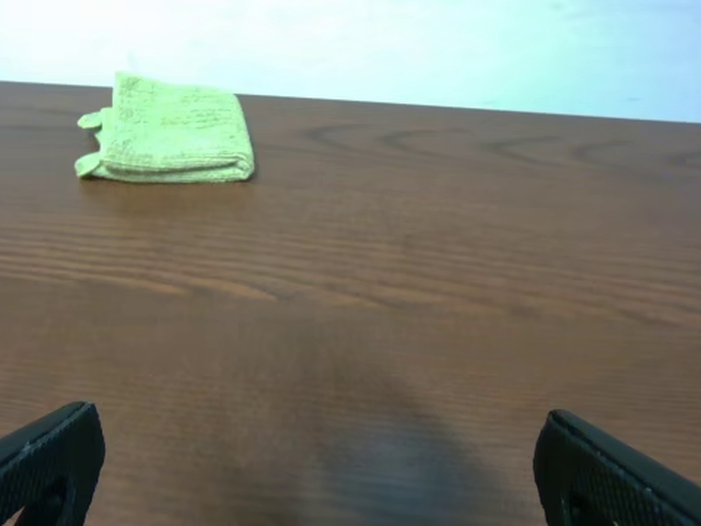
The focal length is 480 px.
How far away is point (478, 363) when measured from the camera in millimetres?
299

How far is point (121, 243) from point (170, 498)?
20.5 cm

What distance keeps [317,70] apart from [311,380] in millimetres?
441

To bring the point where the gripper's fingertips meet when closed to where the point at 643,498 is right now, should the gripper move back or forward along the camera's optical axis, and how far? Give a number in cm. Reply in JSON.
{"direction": "back", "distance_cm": 2.7}

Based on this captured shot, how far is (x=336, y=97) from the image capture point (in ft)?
2.010

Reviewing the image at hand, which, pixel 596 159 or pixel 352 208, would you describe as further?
pixel 596 159

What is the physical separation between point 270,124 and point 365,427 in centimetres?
37.4

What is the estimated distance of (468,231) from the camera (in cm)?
40.3

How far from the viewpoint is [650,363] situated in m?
0.312

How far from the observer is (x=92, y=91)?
557mm

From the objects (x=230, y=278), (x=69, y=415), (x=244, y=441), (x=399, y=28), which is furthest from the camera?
(x=399, y=28)

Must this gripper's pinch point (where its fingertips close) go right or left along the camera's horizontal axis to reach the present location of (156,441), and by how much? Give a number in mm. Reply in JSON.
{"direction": "left", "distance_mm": 92}

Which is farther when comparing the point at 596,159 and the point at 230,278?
the point at 596,159

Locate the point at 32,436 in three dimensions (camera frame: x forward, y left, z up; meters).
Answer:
(0.072, 0.051, -0.028)

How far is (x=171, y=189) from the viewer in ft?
1.352

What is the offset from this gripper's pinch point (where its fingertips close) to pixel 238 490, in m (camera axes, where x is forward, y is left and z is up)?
(0.130, 0.046, -0.076)

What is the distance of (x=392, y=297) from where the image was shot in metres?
0.335

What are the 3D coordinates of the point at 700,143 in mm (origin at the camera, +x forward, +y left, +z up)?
(572, -401, 137)

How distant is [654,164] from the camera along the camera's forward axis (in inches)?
20.64

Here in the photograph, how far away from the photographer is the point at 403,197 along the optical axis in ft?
1.424

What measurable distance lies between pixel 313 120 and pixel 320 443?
1.278ft

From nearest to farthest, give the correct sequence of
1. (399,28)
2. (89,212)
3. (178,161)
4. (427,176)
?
(89,212), (178,161), (427,176), (399,28)

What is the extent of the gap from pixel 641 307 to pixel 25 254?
1.474 ft

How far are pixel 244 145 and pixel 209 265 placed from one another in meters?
0.136

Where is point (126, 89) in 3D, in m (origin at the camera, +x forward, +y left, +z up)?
(0.437, 0.215, 0.166)

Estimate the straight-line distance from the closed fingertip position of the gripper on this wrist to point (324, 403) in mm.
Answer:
177

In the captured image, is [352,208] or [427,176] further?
[427,176]
